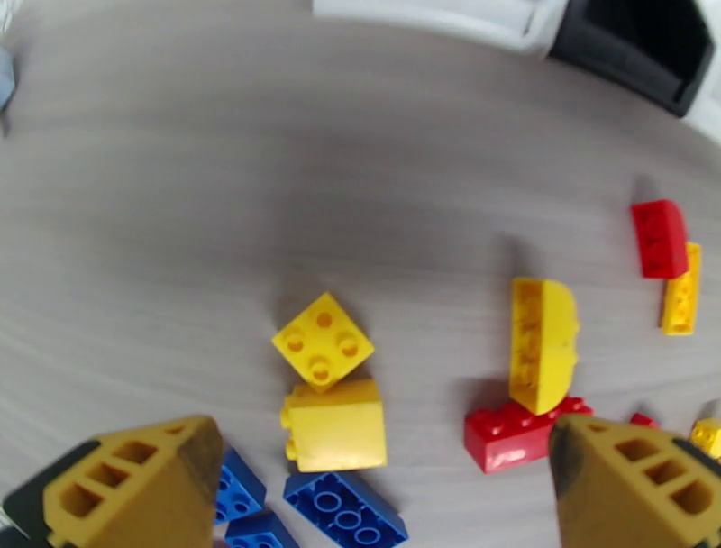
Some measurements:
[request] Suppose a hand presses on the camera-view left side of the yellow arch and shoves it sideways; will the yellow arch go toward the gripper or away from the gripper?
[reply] away from the gripper
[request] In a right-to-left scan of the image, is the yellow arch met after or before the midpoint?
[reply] before
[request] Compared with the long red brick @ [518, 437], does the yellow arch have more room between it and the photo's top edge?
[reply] no
